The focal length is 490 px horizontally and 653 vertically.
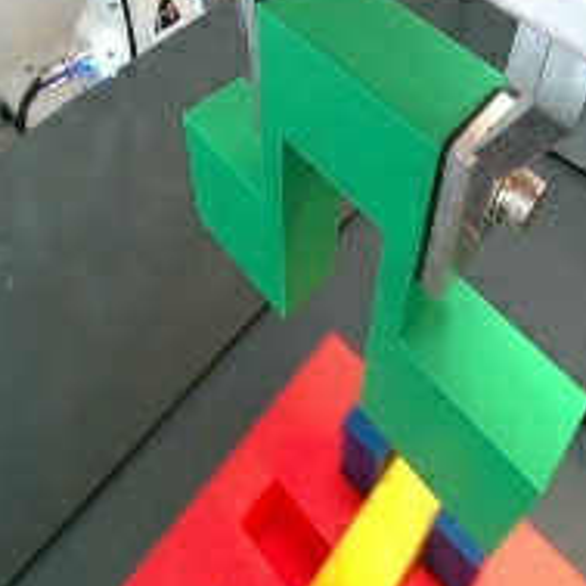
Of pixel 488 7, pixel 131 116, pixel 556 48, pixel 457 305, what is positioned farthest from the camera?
pixel 488 7

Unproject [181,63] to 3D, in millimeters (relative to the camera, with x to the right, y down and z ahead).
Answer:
(-101, -156, 443)

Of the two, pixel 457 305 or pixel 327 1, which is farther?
pixel 457 305

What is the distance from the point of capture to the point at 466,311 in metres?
0.160

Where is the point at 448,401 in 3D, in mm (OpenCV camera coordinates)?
(47, 25, 146)

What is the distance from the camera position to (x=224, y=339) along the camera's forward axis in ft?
1.525

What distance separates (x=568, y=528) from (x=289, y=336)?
266mm

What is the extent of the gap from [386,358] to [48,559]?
348 mm

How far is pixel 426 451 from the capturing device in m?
0.166

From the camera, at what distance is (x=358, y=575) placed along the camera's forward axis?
0.943 ft

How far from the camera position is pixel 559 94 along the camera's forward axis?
0.287ft

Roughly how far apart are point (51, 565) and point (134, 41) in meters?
0.395

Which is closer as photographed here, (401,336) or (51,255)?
(401,336)

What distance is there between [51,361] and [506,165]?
15.00 inches

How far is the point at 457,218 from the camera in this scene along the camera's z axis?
0.113m

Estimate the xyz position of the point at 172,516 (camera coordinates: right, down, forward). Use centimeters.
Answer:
(-9.6, 13.5, 39.9)

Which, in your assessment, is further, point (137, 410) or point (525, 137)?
point (137, 410)

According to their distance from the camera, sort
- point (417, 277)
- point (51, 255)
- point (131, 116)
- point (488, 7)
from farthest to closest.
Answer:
point (488, 7) → point (131, 116) → point (51, 255) → point (417, 277)

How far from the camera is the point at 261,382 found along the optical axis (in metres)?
0.451

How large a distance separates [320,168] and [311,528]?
245 millimetres

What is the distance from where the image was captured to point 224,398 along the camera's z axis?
1.465 feet

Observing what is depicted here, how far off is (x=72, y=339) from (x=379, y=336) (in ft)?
1.040

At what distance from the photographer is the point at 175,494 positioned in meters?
0.407
